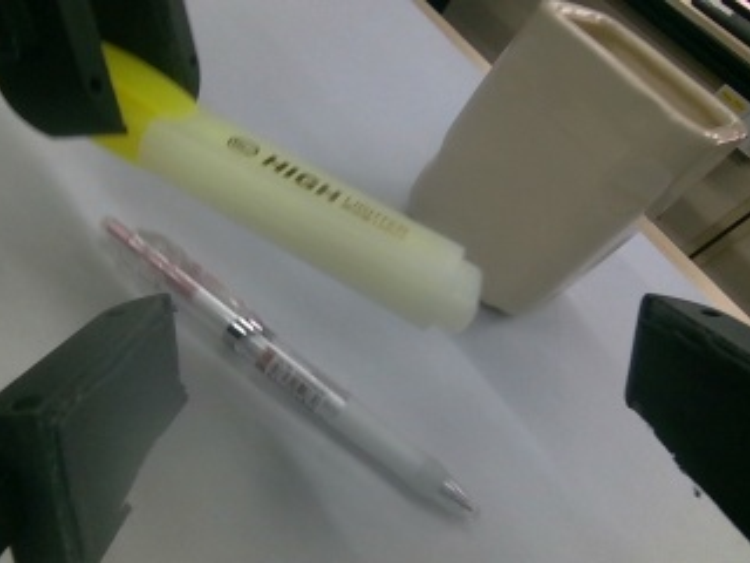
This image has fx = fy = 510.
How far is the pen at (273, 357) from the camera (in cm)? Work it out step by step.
True size: about 14.5 cm
Edge pixels: (105, 220), (462, 512)
Apparent size = sqrt((462 - 105)^2 + (512 - 220)^2) = 461 px
Depth = focal length * true size / apparent size = 510 * 14.5 / 461 = 16.0 cm
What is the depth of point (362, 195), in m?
0.117
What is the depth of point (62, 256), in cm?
15.6
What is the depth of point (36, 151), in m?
0.176
